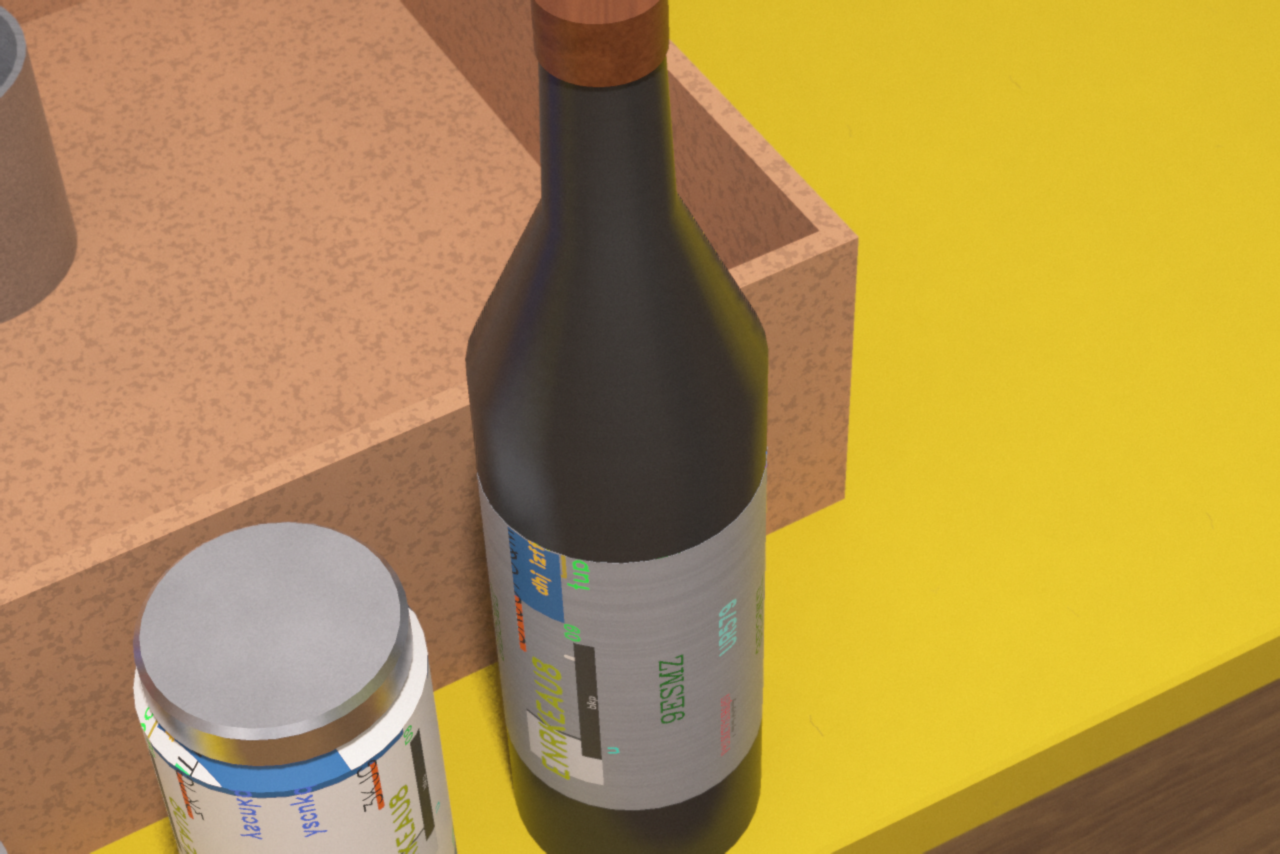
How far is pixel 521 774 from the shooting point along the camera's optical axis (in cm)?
70.9

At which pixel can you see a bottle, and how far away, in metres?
(622, 469), 0.581 metres

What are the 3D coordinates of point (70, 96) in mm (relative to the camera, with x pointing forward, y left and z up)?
(969, 228, 132)

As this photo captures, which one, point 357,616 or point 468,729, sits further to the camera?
point 468,729

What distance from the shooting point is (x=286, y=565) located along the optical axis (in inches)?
24.56

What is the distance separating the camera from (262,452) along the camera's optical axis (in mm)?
835

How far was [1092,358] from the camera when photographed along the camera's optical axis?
2.819 feet

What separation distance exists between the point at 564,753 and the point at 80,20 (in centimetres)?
46.7

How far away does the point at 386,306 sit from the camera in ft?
2.90

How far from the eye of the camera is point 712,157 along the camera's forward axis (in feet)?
2.56

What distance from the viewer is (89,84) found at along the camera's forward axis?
3.194 feet

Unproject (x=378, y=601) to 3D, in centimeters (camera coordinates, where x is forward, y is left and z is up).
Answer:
(61.5, 6.6, -4.4)

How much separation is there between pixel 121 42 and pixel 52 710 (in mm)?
394

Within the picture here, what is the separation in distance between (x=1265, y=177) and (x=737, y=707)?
1.202ft

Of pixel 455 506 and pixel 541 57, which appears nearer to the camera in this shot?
pixel 541 57

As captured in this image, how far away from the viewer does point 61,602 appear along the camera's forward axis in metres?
0.65

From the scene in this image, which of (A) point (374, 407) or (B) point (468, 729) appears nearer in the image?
(B) point (468, 729)

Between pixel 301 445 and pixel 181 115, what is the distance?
189 millimetres
